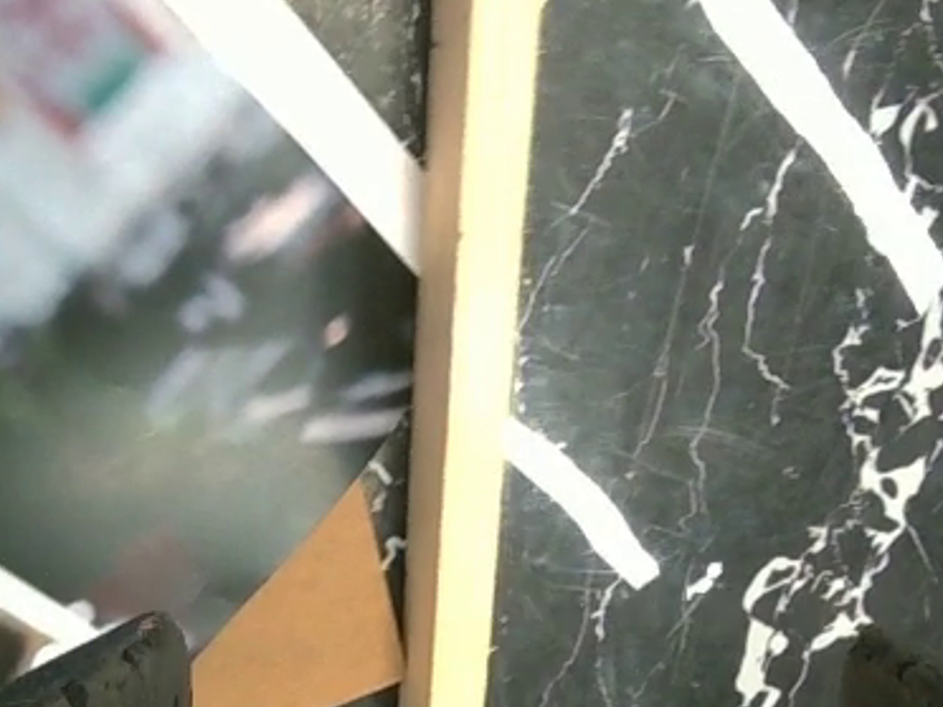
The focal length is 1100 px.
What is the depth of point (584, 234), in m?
0.260
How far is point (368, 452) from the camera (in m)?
0.252
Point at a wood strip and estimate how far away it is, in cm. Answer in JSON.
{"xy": [449, 505], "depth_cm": 25.2}
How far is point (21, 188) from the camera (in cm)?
20.0
